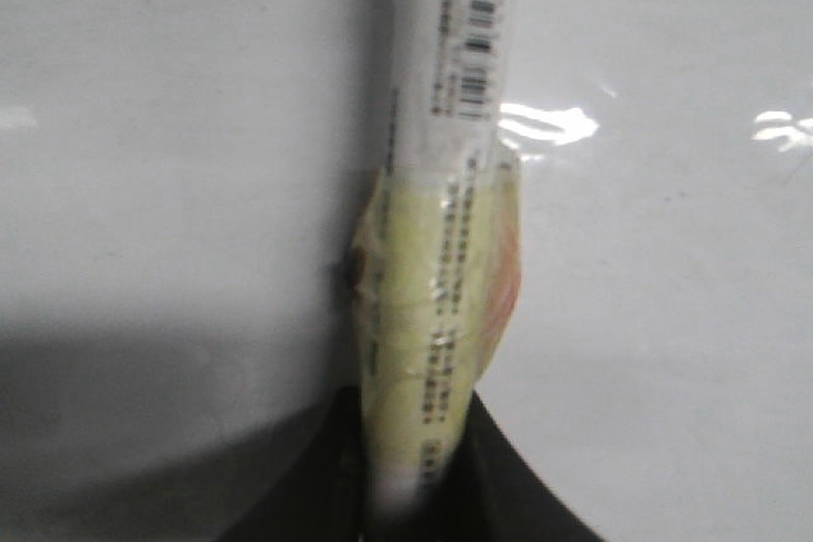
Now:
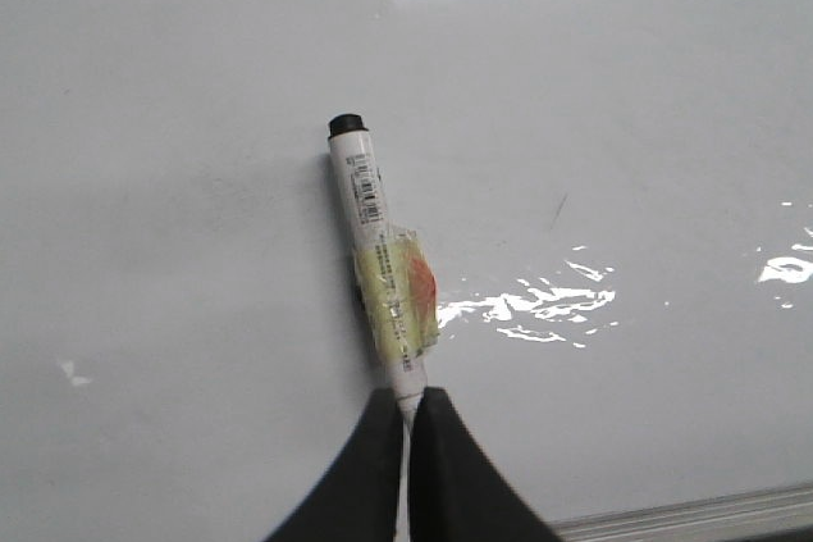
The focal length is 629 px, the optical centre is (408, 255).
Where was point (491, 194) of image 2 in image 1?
[683, 86]
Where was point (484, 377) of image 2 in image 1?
[565, 447]
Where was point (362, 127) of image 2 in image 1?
out of view
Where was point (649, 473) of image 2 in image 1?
out of view
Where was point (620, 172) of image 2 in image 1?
out of view
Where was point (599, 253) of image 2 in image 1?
out of view
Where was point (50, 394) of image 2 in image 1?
out of view
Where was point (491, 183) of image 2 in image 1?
[690, 61]
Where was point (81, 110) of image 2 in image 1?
out of view
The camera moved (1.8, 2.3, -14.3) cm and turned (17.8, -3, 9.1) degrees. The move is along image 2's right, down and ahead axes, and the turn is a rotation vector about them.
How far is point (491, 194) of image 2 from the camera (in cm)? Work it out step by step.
Same point in image 1: (683, 86)
Lens distortion: small
With the camera's turn undone = (683, 86) rotated by (-17.8, 3, -9.1) degrees = (696, 240)
Disparity in x = 696 − 491 = 205 px
Pixels from centre = 696 − 408 = 288 px
Depth = (focal length × move right − pixels from centre × move ahead) ÷ disparity = (629 × 1.8 − 288 × (-14.3)) ÷ 205 = (1132.2 − (-4118.4)) ÷ 205 = 5250.6 ÷ 205 = 25.6 cm
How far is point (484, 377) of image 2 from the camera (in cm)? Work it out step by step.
Same point in image 1: (565, 447)
Lens distortion: small
With the camera's turn undone = (565, 447) rotated by (-17.8, 3, -9.1) degrees = (679, 659)
Disparity in y = 659 − 377 = 282 px
Pixels from centre = 659 − 255 = 404 px
Depth = (focal length × move down − pixels from centre × move ahead) ÷ disparity = (629 × 2.3 − 404 × (-14.3)) ÷ 282 = (1446.7 − (-5777.2)) ÷ 282 = 7223.9 ÷ 282 = 25.6 cm
